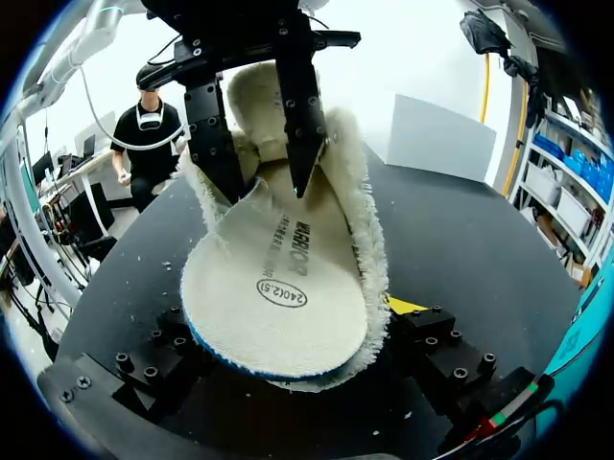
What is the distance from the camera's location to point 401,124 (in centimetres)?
30.9

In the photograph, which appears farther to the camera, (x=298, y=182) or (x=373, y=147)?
(x=373, y=147)

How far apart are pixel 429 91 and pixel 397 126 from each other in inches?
52.37

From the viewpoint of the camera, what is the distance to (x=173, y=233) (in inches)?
6.68

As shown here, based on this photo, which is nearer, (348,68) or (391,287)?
(391,287)

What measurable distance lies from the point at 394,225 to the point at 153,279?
0.744 feet

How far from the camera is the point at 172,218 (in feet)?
0.63

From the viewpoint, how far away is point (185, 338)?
0.06 metres

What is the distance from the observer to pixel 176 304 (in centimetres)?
10.9

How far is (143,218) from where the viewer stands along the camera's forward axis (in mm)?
190

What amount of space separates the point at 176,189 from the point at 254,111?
7.93 inches

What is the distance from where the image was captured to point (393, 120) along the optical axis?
12.10 inches

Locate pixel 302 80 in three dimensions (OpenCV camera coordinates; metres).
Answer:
(-0.003, -0.079, 0.089)

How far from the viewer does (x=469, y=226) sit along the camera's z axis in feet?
0.65

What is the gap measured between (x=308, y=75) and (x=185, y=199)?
0.21m

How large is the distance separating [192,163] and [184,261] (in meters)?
0.08

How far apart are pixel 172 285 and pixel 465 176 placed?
1.787 ft

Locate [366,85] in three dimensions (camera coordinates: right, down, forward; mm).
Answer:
(408, -994, 1125)

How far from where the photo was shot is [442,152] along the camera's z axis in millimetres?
331

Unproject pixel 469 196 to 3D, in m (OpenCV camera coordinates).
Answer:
(0.286, -0.055, 0.274)

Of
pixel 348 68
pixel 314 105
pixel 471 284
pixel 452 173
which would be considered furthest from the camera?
pixel 348 68

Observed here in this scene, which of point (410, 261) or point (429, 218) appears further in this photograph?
point (429, 218)

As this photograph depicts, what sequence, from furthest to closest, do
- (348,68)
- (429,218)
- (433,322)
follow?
(348,68)
(429,218)
(433,322)
